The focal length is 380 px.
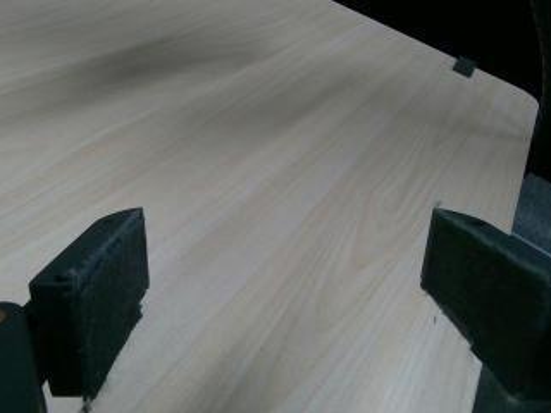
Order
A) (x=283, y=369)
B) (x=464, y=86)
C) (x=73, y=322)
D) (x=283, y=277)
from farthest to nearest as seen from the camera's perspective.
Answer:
(x=464, y=86) > (x=283, y=277) > (x=283, y=369) > (x=73, y=322)

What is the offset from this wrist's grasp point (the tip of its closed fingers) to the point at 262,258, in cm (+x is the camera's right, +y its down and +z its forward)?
(-0.9, 1.8, 6.9)

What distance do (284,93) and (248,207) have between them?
12.7 centimetres

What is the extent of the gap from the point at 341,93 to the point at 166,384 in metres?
0.257

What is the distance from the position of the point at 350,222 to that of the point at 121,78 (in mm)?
181

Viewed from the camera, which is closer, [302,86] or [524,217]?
[302,86]

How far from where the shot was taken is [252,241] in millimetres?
188

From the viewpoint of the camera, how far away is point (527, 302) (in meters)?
0.071

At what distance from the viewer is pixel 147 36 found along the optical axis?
29.8 cm

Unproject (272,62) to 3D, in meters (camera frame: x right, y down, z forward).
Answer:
(-0.003, -0.123, 0.320)

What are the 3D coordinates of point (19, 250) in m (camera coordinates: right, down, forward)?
(-0.109, 0.019, 0.152)

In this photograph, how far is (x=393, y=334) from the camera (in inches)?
6.81

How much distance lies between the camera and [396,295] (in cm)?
18.9

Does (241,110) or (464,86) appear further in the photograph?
(464,86)

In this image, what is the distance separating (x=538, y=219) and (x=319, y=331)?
4.897 feet

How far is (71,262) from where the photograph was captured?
0.065 metres

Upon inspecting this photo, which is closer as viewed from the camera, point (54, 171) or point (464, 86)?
point (54, 171)

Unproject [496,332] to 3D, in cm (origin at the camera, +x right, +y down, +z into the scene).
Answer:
(4.5, 2.6, 7.8)

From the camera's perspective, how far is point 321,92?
306mm

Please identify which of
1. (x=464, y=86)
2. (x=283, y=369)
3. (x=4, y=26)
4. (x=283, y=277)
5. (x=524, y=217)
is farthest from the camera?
(x=524, y=217)

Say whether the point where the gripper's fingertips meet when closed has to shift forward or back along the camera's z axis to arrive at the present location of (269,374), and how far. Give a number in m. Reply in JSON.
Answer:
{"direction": "forward", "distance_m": 0.033}

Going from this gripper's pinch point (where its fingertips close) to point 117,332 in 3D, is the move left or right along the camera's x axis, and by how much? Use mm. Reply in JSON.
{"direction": "left", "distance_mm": 35}

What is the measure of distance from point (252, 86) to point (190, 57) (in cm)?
5.7

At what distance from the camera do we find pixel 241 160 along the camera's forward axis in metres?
0.227

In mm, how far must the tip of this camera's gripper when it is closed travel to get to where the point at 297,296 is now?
69

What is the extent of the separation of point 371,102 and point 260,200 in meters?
0.163

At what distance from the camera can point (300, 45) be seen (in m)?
0.357
